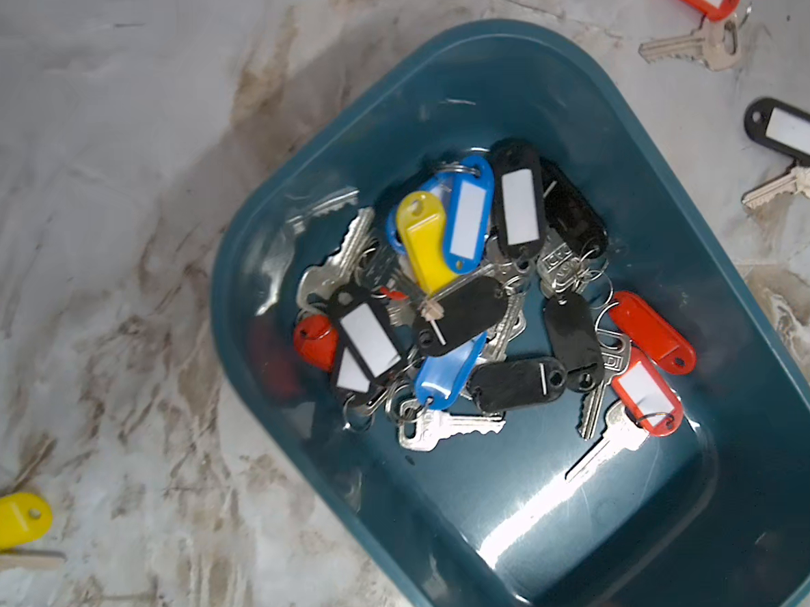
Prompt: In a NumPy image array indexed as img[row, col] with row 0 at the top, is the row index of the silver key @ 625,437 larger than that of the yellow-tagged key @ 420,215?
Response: yes

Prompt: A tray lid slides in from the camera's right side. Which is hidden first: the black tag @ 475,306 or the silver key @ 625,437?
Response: the silver key

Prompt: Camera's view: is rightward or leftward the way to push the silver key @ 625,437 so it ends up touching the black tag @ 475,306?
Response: leftward

